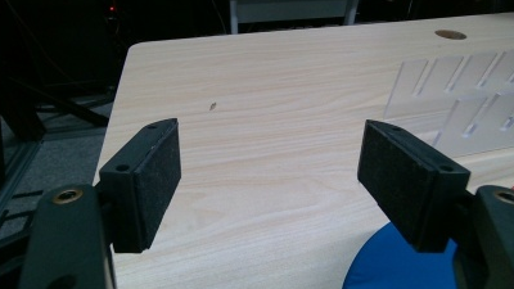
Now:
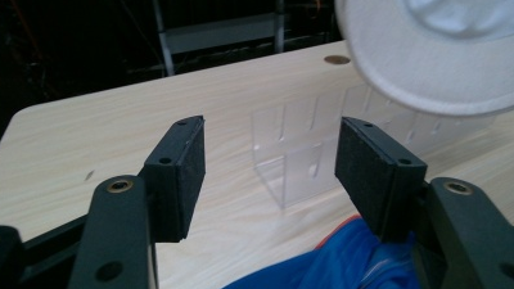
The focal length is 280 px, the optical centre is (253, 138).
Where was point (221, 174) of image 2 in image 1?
[346, 123]
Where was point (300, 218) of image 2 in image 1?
hidden
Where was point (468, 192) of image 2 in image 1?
on the gripper
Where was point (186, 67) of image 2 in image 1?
hidden
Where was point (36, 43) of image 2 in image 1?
out of view
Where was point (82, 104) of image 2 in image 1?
[190, 45]
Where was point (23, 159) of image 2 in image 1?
[147, 85]
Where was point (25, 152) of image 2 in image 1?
[146, 79]
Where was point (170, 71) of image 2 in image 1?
hidden
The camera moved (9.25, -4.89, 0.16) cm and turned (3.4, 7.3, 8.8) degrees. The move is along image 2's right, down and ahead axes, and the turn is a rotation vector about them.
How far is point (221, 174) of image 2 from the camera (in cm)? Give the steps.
Match in image 1: (346, 123)
Lens distortion: small
With the camera's turn undone = (346, 123) rotated by (-3.4, -7.3, -8.8) degrees = (306, 129)
Parallax in x = 306 - 221 = 85 px
Pixels from centre = 306 - 253 = 53 px
Depth = (focal length * move right - pixels from centre * move ahead) / parallax = (280 * 9.25 - 53 * 0.16) / 85 = (2590 - 8.48) / 85 = 2581.52 / 85 = 30.4 cm
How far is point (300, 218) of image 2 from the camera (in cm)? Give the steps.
Match in image 1: hidden, so can't triangulate
Estimated depth ~ 25.1 cm
